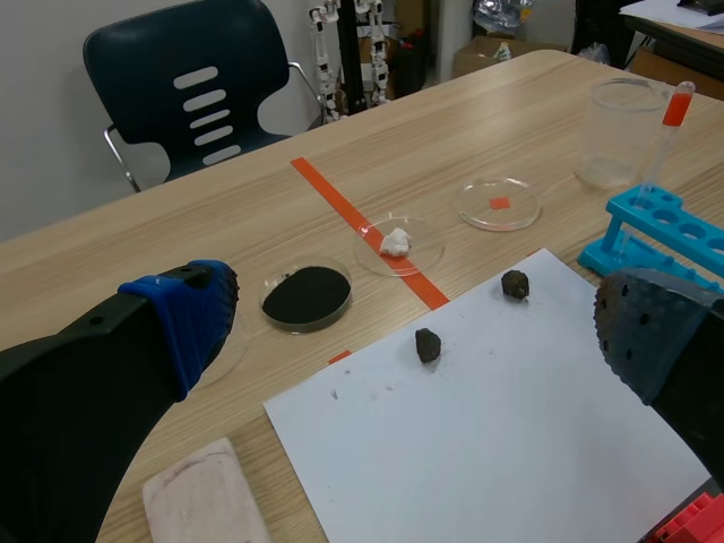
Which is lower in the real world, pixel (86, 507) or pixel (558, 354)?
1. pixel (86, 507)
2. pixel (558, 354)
2
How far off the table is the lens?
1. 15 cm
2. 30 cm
2
